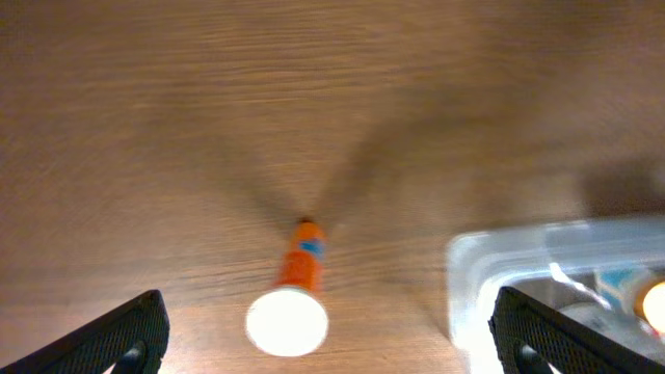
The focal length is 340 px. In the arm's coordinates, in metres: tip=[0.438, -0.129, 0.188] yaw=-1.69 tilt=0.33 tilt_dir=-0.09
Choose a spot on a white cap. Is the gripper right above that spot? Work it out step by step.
White cap: at (287, 317)
Going straight down, the gripper lands at: (334, 198)
Error right in the picture ≈ -0.022 m
Error up in the picture ≈ -0.038 m
Picture right, in the arm's axes = (cos(yaw), sin(yaw)) = (cos(-1.69), sin(-1.69)) = (-0.119, -0.993)
Picture up, in the arm's axes = (-sin(yaw), cos(yaw)) = (0.993, -0.119)
Move = error right * picture right + error up * picture up = -0.022 * (-0.119, -0.993) + (-0.038) * (0.993, -0.119) = (-0.035, 0.026) m
New position = tip + move = (0.438, -0.129) + (-0.035, 0.026) = (0.403, -0.103) m
Length of the move = sqrt((-0.035)^2 + 0.026^2) = 0.044 m
Lined up (within 0.02 m)? 0.044 >= 0.02, so no
